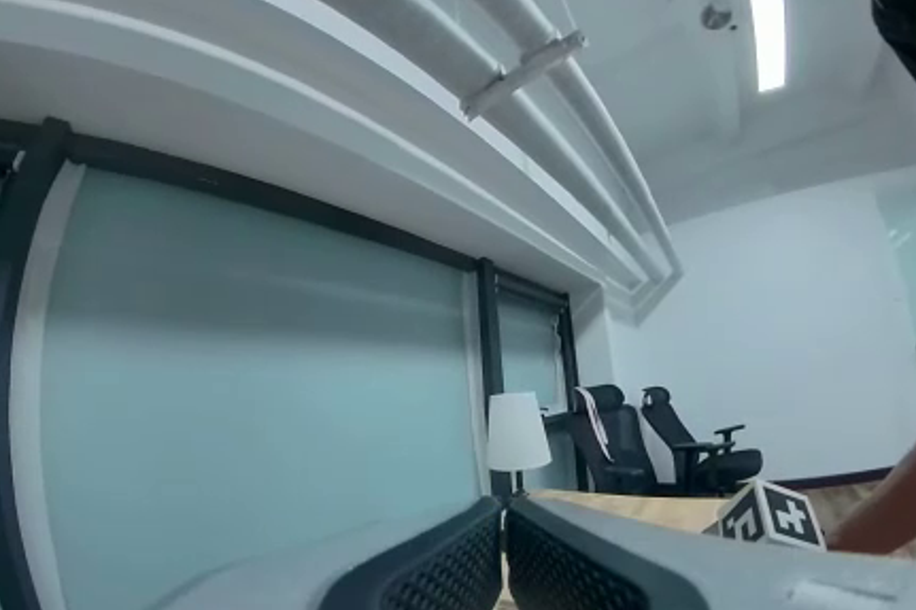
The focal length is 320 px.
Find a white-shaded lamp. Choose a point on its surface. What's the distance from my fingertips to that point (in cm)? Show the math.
Where the fingertips would meet: pixel (523, 491), depth ~ 11.0 cm
White-shaded lamp: pixel (517, 432), depth ~ 72.0 cm
Ahead = object depth - fingertip depth = 72.0 - 11.0 = 61.0 cm
Right of the fingertips ~ 2.8 cm
Down from the fingertips ~ 15.0 cm
Straight-line distance = sqrt(ahead**2 + right**2 + down**2) = sqrt(61.0**2 + 2.8**2 + 15.0**2) = 62.9 cm
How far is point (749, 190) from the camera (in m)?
2.228
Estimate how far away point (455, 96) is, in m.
0.821
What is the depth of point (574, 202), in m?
1.634
